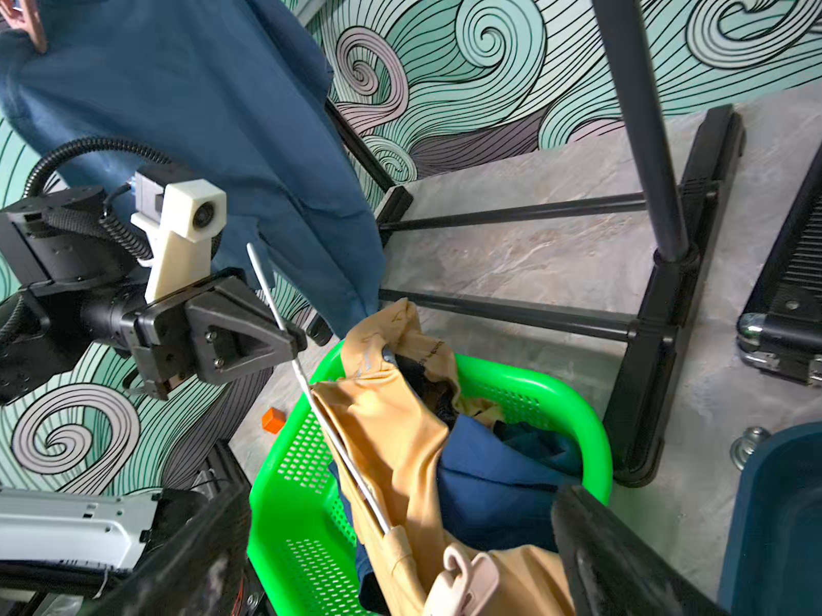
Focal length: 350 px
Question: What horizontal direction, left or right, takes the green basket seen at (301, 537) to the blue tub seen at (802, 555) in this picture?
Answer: right

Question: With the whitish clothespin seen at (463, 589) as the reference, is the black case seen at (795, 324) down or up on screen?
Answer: up

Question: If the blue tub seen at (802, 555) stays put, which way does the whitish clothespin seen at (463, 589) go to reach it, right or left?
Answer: right

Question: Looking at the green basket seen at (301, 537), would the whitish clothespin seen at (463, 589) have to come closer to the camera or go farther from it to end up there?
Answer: farther

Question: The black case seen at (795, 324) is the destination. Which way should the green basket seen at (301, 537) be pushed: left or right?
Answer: right

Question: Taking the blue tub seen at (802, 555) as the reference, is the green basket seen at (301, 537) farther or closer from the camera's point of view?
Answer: farther

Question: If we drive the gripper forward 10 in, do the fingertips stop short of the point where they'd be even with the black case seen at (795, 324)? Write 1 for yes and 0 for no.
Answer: 0

